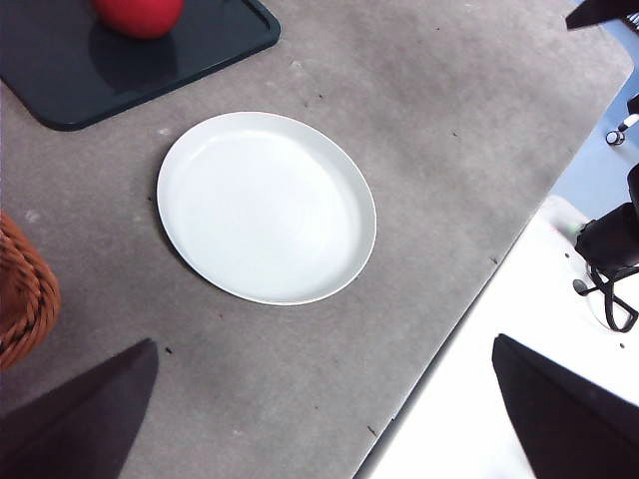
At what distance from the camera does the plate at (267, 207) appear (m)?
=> The camera sees the plate at (267, 207) at a depth of 0.394 m.
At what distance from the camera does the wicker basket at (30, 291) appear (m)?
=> The camera sees the wicker basket at (30, 291) at a depth of 0.244 m.
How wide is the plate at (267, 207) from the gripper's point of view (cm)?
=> The estimated width of the plate at (267, 207) is 18.8 cm.
